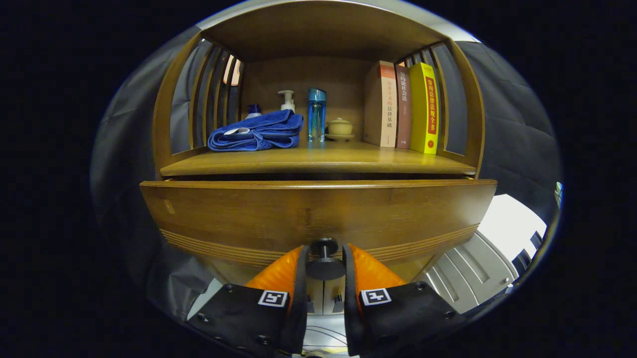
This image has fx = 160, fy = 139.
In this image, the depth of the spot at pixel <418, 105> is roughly 0.290m.
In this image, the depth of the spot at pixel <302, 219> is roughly 0.138m.
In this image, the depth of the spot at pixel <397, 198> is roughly 0.135m.
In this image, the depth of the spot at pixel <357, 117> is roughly 0.481m.
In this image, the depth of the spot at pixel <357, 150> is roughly 0.268m.
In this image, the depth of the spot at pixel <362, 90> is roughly 0.443m.
